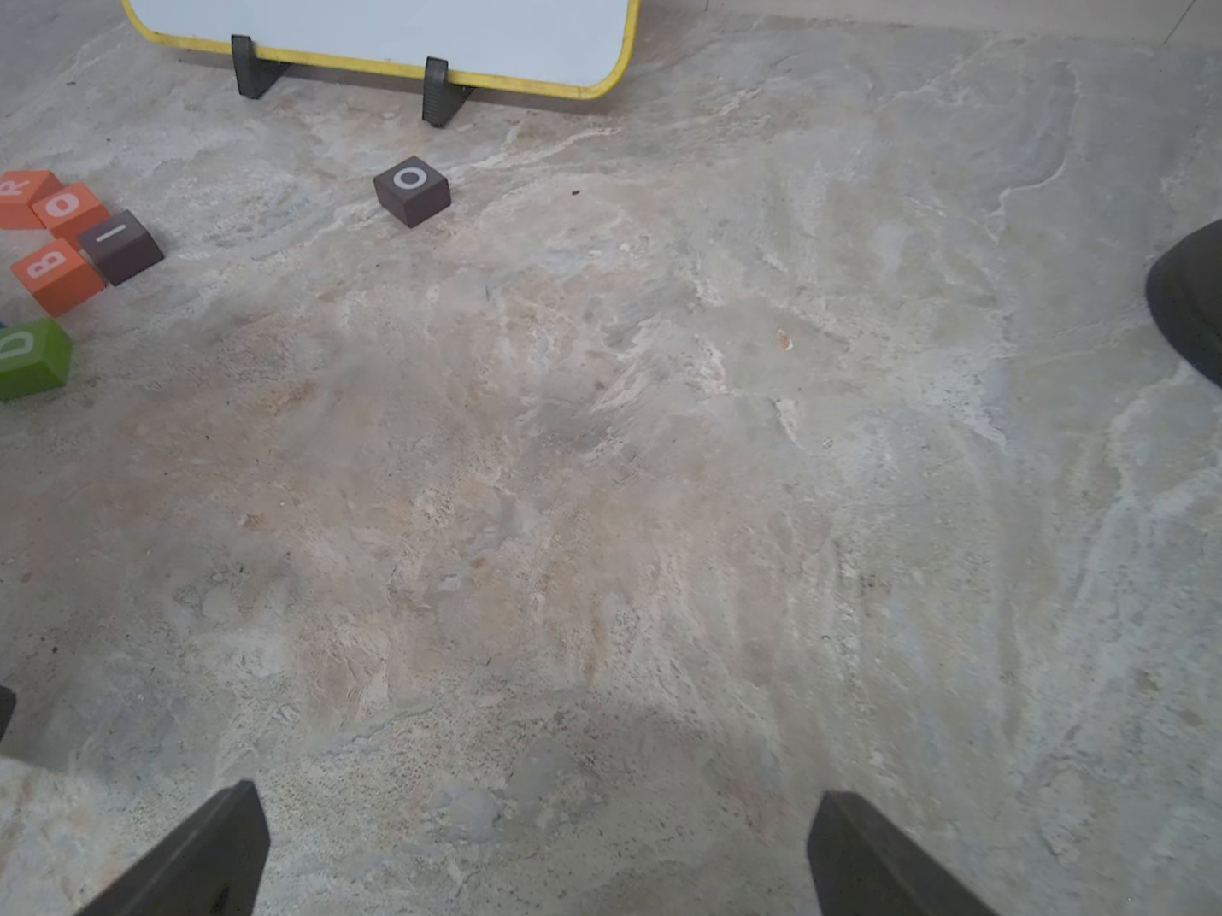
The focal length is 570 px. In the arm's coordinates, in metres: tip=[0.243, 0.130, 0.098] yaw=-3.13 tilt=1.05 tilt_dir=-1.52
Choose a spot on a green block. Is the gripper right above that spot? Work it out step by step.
Green block: pixel (21, 355)
Where the gripper would land: (558, 852)
Gap right in the picture ≈ -0.248 m
Gap up in the picture ≈ 0.183 m
Picture right, in the arm's axes = (cos(yaw), sin(yaw)) = (cos(-3.13), sin(-3.13)) = (-1.000, -0.012)
Picture up, in the arm's axes = (-sin(yaw), cos(yaw)) = (0.012, -1.000)
Move = gap right · picture right + gap up · picture up = -0.248 · (-1.000, -0.012) + 0.183 · (0.012, -1.000) = (0.250, -0.180) m
New position = tip + move = (0.243, 0.130) + (0.250, -0.180) = (0.493, -0.050) m
Length of the move = √(0.250² + (-0.180)²) = 0.308 m
Lined up (within 0.02 m)? 0.308 ≥ 0.02, so no
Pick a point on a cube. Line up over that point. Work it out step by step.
Cube: pixel (118, 245)
Where the gripper would land: (558, 852)
Gap right in the picture ≈ -0.230 m
Gap up in the picture ≈ 0.256 m
Picture right, in the arm's axes = (cos(yaw), sin(yaw)) = (cos(-3.13), sin(-3.13)) = (-1.000, -0.012)
Picture up, in the arm's axes = (-sin(yaw), cos(yaw)) = (0.012, -1.000)
Move = gap right · picture right + gap up · picture up = -0.230 · (-1.000, -0.012) + 0.256 · (0.012, -1.000) = (0.233, -0.253) m
New position = tip + move = (0.243, 0.130) + (0.233, -0.253) = (0.476, -0.123) m
Length of the move = √(0.233² + (-0.253)²) = 0.344 m
Lined up to begin with (within 0.02 m)? 0.344 ≥ 0.02, so no
